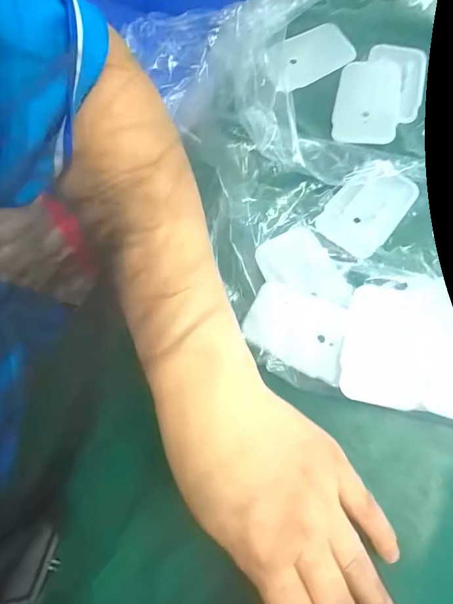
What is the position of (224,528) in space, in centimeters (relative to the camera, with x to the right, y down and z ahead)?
(-0.1, 9.7, 17.5)

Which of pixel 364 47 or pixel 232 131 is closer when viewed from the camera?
pixel 232 131

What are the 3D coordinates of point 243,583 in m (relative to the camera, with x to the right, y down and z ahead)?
(0.009, 0.158, 0.228)

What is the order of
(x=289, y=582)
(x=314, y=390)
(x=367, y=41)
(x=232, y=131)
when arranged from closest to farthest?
(x=289, y=582) → (x=314, y=390) → (x=232, y=131) → (x=367, y=41)

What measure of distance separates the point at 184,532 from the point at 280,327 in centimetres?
13.4

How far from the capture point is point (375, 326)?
0.818ft

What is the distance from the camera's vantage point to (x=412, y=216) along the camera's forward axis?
0.896 ft

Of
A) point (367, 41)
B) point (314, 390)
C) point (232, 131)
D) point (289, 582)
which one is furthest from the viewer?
point (367, 41)

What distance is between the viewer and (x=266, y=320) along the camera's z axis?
0.830ft

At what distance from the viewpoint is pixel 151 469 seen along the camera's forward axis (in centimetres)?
24.5

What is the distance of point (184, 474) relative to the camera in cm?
18.5

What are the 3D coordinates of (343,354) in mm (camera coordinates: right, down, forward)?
(70, 31, 244)

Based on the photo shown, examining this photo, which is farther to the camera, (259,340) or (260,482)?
(259,340)

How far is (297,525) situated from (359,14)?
1.146 feet

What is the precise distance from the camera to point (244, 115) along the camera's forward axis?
263 mm

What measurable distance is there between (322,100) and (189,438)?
26.1 cm

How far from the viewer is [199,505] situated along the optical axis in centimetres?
18.2

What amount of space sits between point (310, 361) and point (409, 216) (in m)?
0.121

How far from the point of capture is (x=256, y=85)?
247 millimetres

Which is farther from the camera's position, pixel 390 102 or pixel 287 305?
pixel 390 102

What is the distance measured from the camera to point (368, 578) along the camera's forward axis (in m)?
0.192

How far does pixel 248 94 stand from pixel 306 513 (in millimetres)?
234
